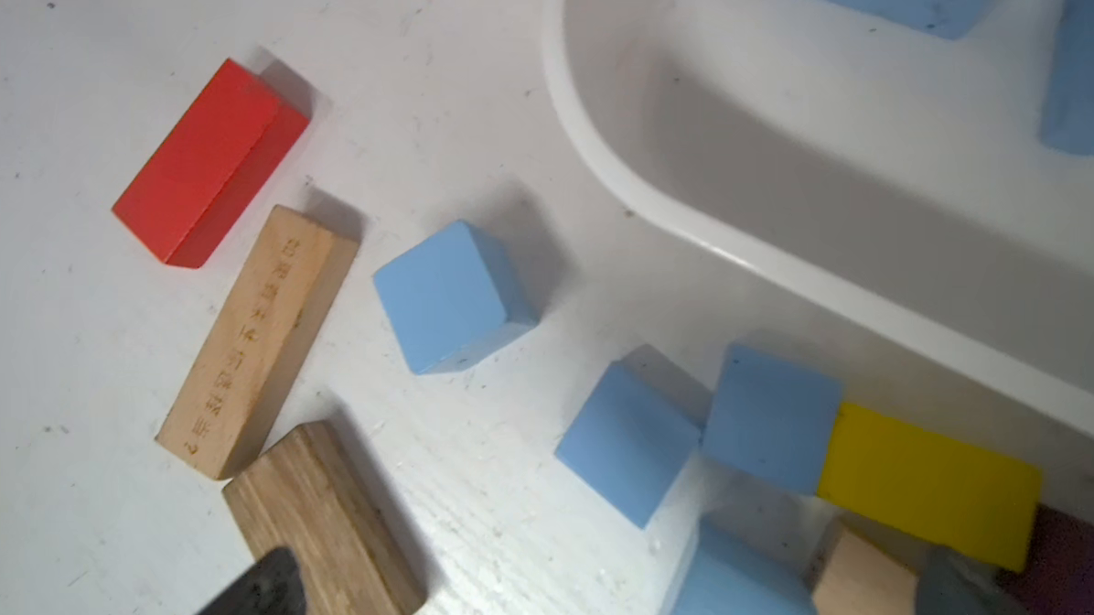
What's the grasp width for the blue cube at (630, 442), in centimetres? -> Around 3.0 centimetres, I'd say.
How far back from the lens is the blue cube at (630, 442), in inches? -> 6.5 inches, roughly.
